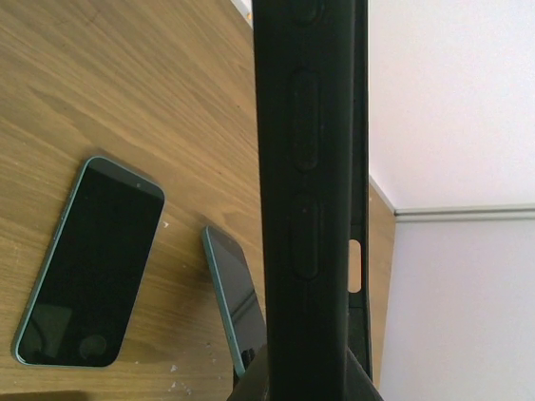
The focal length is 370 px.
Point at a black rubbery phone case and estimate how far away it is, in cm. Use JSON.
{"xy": [302, 38], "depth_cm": 4.7}
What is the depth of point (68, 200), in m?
0.252
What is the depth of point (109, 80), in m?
0.285
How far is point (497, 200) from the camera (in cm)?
82.2
